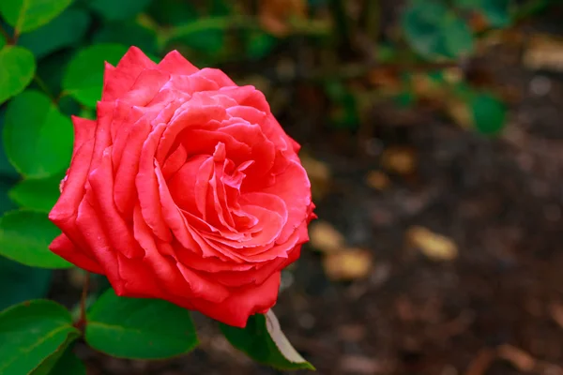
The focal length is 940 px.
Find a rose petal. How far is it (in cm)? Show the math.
Position in the image: (124, 74)
Edges: (101, 99), (144, 53)
Span in pixels = sqrt((144 - 101)^2 + (99 - 53)^2) = 63 px
True span: about 2.3 cm
Depth = focal length * true span / span in pixels = 940 * 2.3 / 63 = 34.3 cm
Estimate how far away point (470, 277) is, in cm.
78.3
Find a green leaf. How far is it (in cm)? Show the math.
Position in the image: (139, 327)
Edges: (87, 322), (195, 335)
Span in pixels = sqrt((195 - 87)^2 + (335 - 322)^2) = 109 px
True span: about 4.5 cm
Depth = focal length * true span / span in pixels = 940 * 4.5 / 109 = 38.8 cm
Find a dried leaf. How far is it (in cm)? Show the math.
Position in the image: (432, 244)
Edges: (407, 232), (457, 255)
Span in pixels = sqrt((457 - 407)^2 + (255 - 232)^2) = 55 px
True span: about 4.7 cm
Depth = focal length * true span / span in pixels = 940 * 4.7 / 55 = 80.3 cm
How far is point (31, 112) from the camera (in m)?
0.399
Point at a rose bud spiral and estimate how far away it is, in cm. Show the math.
Position in the image: (184, 189)
Edges: (105, 67), (270, 306)
Span in pixels = sqrt((270 - 105)^2 + (306 - 67)^2) = 290 px
True span: about 10.4 cm
Depth = focal length * true span / span in pixels = 940 * 10.4 / 290 = 33.7 cm
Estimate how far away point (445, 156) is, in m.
0.931
